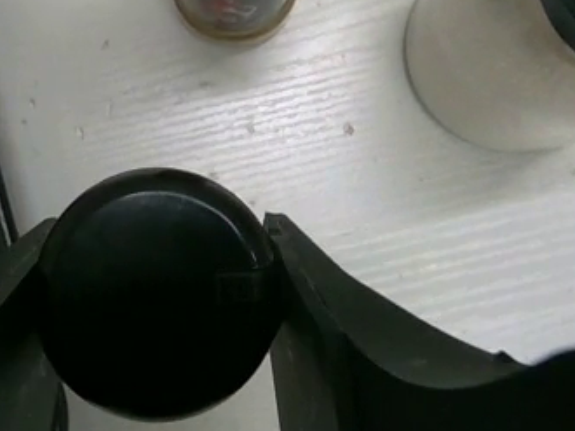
Measured in 3D, the distance from pixel column 250, row 61 to pixel column 537, row 67 is 10 cm.
distance from pixel column 466, row 212 to pixel column 208, row 112 is roughly 9 cm
Measured from the camera, the closer of pixel column 250, row 61 and pixel column 537, row 67 is pixel column 537, row 67.
distance from pixel column 37, row 119 to pixel column 236, row 269 is roughly 13 cm
The distance between the camera and pixel column 466, row 212 comes out to 22 cm.
